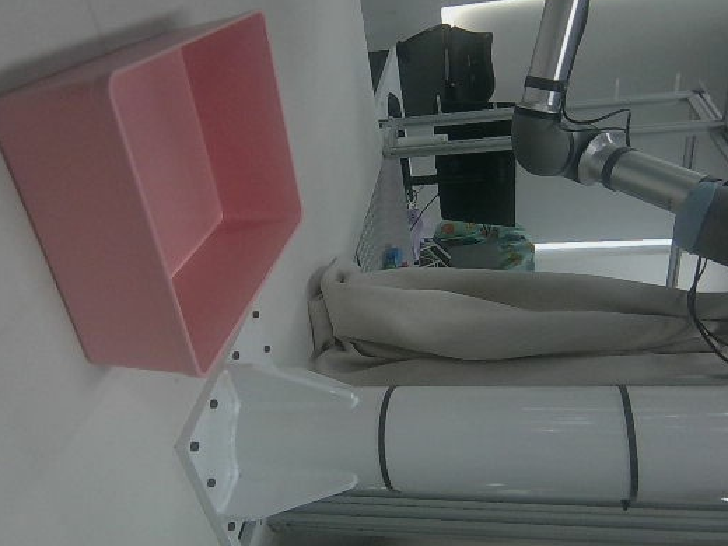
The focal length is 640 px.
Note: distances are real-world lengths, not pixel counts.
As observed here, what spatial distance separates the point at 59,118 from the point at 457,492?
0.556 m

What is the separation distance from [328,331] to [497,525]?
44.4 cm

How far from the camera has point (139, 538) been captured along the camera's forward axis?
58.8 cm

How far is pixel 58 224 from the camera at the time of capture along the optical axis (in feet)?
1.513

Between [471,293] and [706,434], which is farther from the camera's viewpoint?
[471,293]

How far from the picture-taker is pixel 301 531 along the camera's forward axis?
2.988ft

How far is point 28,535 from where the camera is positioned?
45.3cm

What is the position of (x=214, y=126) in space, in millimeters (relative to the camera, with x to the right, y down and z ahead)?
(-170, -167, 734)

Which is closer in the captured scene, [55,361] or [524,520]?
[55,361]

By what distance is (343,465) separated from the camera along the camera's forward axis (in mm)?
731

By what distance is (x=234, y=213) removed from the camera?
784 millimetres

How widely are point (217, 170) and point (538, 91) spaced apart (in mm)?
759

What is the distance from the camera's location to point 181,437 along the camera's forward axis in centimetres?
66.7

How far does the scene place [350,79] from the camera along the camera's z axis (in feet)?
4.952

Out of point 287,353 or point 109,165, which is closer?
point 109,165

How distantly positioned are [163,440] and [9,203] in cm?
28.9

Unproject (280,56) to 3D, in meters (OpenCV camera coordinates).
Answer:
(-0.133, -0.345, 1.030)

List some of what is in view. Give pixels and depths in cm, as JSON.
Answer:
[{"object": "basket", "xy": [115, 223], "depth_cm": 44.9}]
